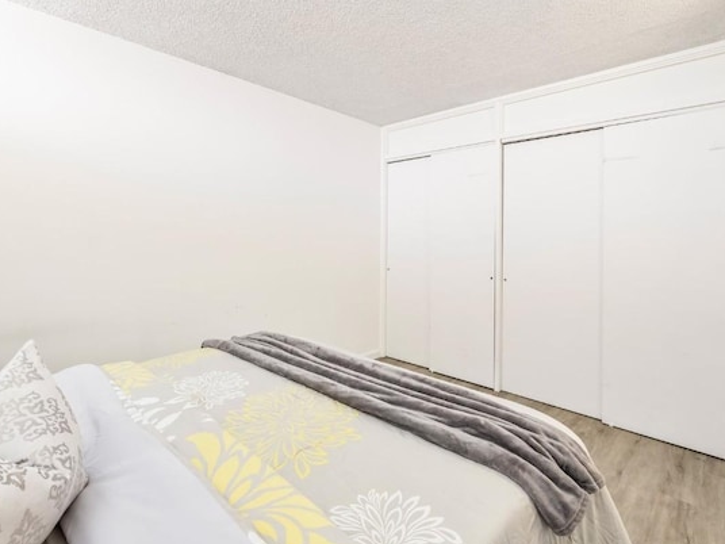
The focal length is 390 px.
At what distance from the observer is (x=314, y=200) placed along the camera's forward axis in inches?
137

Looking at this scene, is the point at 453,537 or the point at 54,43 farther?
the point at 54,43

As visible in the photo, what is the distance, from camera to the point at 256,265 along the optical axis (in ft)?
10.0

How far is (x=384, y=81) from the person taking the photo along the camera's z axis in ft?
9.63

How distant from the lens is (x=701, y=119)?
2.51 metres

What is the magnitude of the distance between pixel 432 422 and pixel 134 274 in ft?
6.79

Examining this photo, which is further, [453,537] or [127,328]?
[127,328]

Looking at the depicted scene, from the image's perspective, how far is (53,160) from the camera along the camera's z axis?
2094mm

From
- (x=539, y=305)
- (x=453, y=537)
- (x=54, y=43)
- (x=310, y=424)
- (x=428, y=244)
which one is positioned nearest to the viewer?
(x=453, y=537)

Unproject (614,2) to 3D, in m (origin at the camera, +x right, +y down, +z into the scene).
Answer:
(1.23, -1.32, 2.04)

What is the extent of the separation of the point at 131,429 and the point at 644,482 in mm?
2507

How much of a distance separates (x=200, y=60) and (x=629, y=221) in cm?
307

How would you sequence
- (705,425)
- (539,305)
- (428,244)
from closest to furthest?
(705,425) < (539,305) < (428,244)

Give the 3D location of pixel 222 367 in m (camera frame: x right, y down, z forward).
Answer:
(-0.68, 0.46, 1.85)

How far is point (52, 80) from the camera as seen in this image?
6.81ft

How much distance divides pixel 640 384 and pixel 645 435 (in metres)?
0.32

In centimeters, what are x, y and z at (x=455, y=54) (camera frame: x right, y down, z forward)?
(57, -137, 254)

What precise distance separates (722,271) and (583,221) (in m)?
0.80

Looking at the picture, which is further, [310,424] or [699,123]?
[699,123]

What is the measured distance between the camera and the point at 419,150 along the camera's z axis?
12.5 ft

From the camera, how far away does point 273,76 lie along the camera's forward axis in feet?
9.34

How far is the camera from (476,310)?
3.49 meters

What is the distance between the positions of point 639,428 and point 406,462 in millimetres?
2385
